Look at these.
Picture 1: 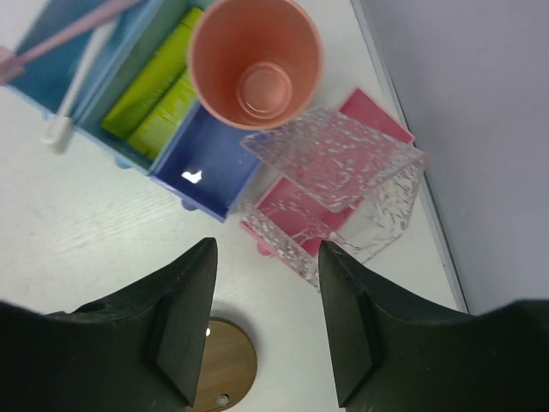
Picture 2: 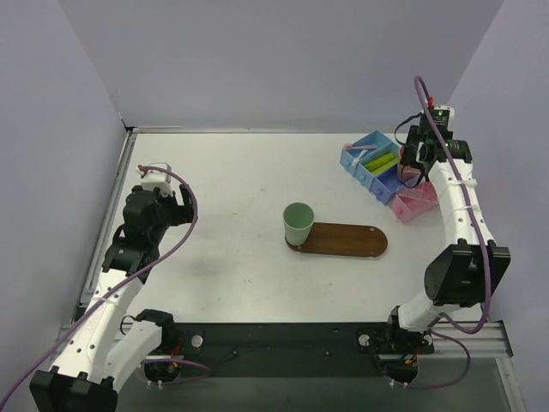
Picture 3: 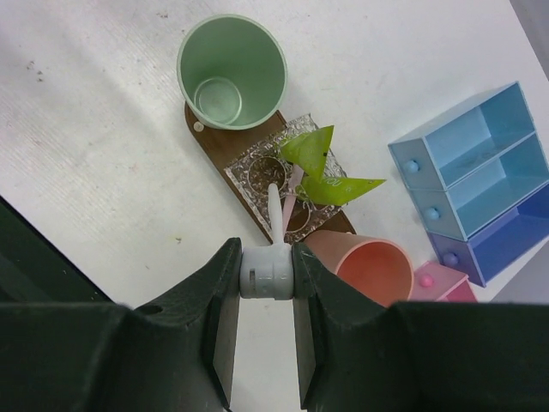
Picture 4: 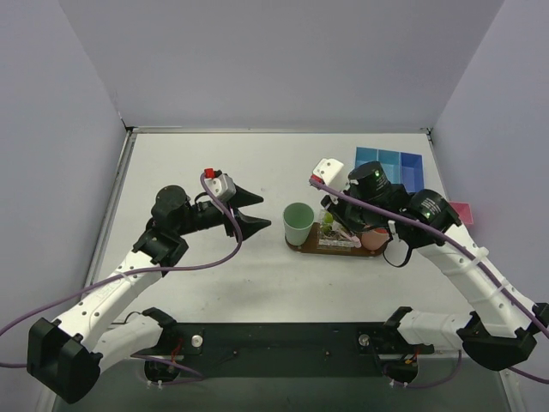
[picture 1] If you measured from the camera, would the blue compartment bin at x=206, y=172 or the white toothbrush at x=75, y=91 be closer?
the white toothbrush
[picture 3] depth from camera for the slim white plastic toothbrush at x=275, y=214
roughly 201 mm
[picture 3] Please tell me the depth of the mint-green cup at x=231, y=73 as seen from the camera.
roughly 362 mm
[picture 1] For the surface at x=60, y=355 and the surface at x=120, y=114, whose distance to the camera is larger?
the surface at x=120, y=114
